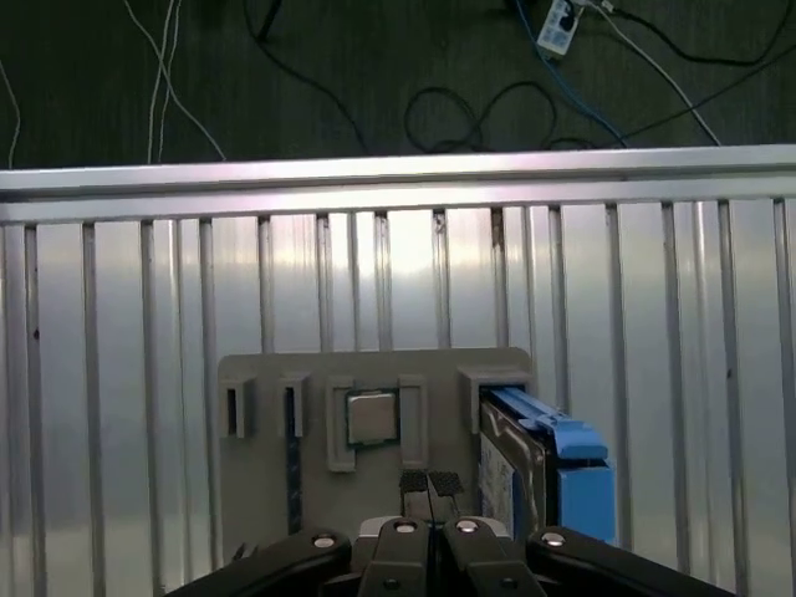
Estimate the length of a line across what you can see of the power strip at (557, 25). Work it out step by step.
Real size ≈ 7.5 cm
Edges: (545, 21), (574, 32)
Apparent size = sqrt((574 - 545)^2 + (32 - 21)^2) = 31 px
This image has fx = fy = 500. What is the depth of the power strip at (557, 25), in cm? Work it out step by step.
Distance = focal length * real size / apparent size = 500 * 7.5 / 31 = 121.0 cm
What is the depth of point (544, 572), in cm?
10.9
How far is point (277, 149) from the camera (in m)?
1.187
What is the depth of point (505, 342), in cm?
33.9
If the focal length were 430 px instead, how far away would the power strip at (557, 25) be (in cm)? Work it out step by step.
Distance = focal length * real size / apparent size = 430 * 7.5 / 31 = 104.0 cm
